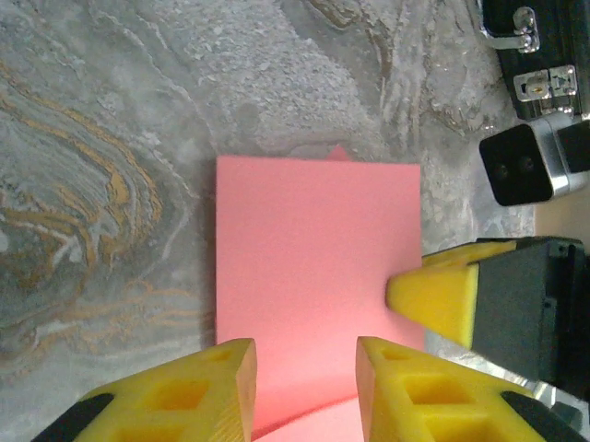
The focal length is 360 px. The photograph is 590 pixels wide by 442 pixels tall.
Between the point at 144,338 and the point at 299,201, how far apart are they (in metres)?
0.076

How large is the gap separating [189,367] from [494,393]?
0.057m

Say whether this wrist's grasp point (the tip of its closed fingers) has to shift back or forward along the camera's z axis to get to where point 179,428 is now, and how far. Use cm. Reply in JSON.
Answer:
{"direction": "back", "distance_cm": 3.6}

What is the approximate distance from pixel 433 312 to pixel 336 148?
0.089m

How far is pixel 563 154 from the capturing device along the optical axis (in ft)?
0.554

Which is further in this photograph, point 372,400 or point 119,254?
point 119,254

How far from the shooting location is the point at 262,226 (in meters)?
0.139

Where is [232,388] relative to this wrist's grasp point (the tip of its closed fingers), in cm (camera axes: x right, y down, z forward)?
(-1.4, -0.4, -2.7)

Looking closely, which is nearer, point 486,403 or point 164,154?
point 486,403

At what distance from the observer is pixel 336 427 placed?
0.155 meters

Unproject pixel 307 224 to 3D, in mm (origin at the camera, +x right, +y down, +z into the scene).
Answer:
(3, 1, 149)

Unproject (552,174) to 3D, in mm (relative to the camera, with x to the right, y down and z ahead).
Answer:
(121, -23, 171)

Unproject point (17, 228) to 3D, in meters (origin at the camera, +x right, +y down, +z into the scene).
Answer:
(-0.077, 0.002, 0.097)

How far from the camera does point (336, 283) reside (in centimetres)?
15.5

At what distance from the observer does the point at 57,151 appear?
10.2cm

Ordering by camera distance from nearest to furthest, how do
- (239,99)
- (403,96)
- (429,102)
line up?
1. (239,99)
2. (403,96)
3. (429,102)

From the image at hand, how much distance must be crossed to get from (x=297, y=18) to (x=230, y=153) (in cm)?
6.9

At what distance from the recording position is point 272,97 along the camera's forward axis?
152 millimetres

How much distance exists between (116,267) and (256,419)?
7.8 cm

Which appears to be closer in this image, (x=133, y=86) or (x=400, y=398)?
(x=400, y=398)

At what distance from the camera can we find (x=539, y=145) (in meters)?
0.173

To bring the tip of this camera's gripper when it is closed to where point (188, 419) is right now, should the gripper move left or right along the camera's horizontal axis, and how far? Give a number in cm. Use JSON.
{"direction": "left", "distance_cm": 1.9}

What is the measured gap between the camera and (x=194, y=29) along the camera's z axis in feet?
0.413

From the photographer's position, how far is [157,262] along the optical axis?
0.125 meters

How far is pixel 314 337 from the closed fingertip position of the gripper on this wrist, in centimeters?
6.0

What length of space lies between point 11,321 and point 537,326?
18.8 cm

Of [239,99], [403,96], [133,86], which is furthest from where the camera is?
[403,96]
